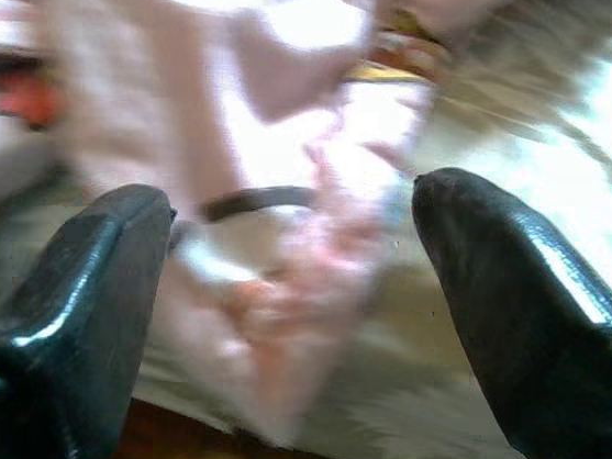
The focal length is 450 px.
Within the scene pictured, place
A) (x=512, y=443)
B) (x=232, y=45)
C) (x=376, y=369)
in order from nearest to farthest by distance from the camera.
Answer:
(x=512, y=443), (x=232, y=45), (x=376, y=369)

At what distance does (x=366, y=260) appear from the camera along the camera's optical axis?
0.666 feet

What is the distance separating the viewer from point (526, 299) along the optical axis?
6.5cm

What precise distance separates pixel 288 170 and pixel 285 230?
2.8 cm

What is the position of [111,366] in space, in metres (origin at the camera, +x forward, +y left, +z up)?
(0.067, 0.030, -0.021)

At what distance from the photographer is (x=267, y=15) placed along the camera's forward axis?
0.201 m

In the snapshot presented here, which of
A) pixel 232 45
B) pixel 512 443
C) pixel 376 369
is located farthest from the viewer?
pixel 376 369

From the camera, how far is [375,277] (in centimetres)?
20.4

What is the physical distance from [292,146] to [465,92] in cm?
12.9

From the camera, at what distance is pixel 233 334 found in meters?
0.198

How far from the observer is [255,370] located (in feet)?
0.642

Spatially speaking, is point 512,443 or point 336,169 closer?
point 512,443

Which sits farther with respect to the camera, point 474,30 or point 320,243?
point 474,30

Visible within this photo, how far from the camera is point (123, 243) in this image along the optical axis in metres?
0.069

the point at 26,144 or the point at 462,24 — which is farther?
the point at 462,24

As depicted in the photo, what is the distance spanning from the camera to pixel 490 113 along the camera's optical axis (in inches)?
10.41

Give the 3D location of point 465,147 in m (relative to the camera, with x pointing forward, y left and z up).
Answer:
(0.245, -0.088, 0.045)

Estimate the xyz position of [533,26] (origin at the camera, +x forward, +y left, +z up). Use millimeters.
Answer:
(313, -161, 144)

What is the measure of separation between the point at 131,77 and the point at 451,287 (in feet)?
0.579

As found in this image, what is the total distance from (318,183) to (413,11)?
14.0 centimetres

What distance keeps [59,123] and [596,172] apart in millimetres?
285

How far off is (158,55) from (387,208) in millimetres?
128

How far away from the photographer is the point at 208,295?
0.199 metres
